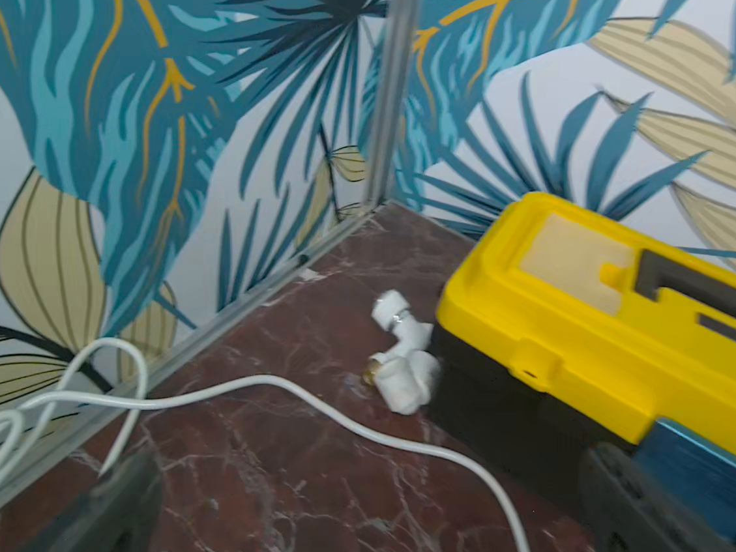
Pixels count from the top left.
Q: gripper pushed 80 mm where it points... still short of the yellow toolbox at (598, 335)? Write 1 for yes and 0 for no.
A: 1
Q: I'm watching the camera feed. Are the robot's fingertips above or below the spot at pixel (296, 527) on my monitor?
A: In the picture, the robot's fingertips are above the spot at pixel (296, 527).
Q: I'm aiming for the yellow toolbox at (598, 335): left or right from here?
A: The yellow toolbox at (598, 335)? right.
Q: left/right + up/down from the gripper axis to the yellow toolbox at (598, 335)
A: It's 142 mm right and 95 mm down in the gripper's frame.
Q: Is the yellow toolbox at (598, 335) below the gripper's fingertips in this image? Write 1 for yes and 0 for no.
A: 0.
